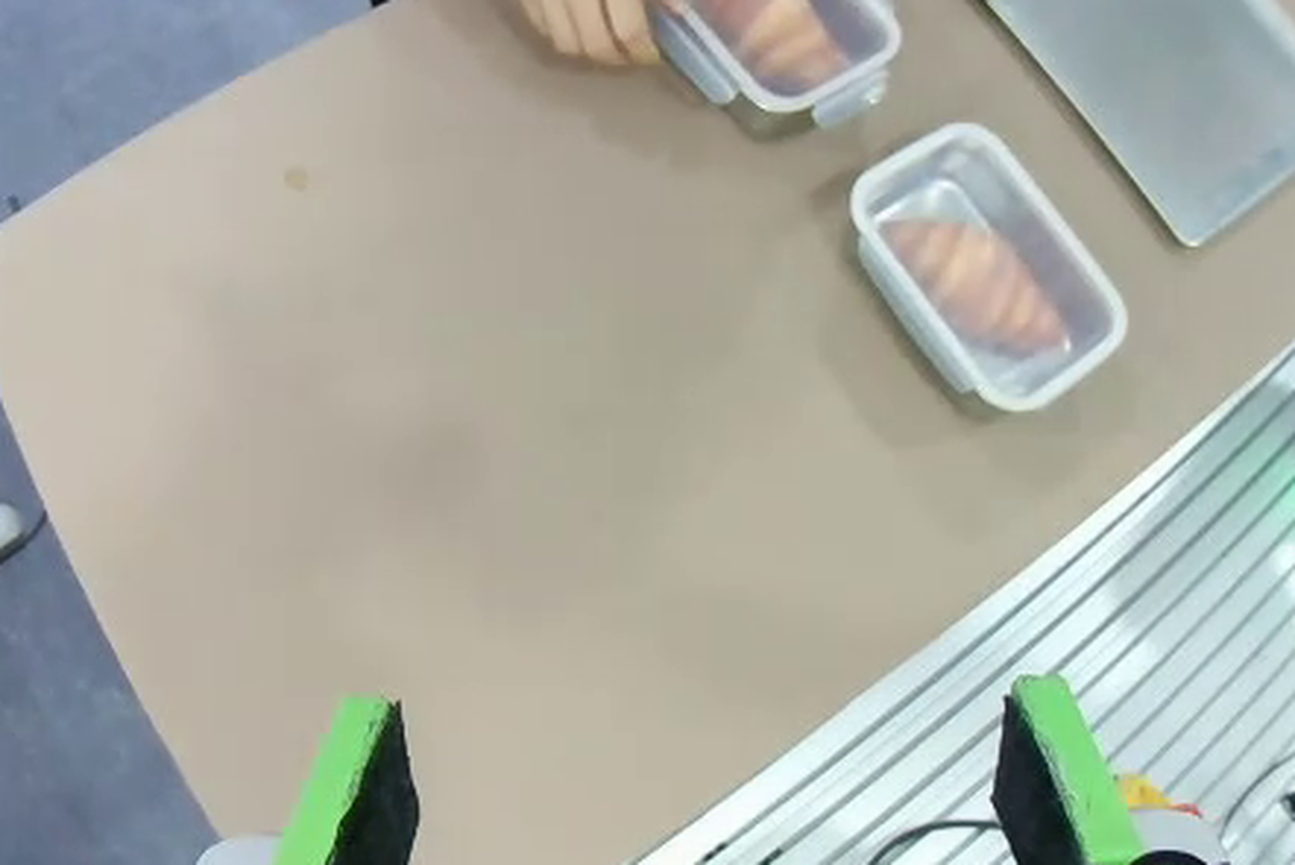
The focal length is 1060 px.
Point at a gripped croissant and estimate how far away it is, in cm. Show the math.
Location: (962, 265)
Endpoints: (930, 219), (1030, 350)
Apparent size = sqrt((1030 - 930)**2 + (350 - 219)**2) = 165 px
Physical size ~ 11.5 cm
Distance = focal length * physical size / apparent size = 1060 * 11.5 / 165 = 73.9 cm
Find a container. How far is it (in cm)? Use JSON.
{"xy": [956, 177], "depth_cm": 74.1}
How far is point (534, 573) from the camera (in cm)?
64.0
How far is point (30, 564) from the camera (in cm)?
140.4
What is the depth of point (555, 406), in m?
0.67
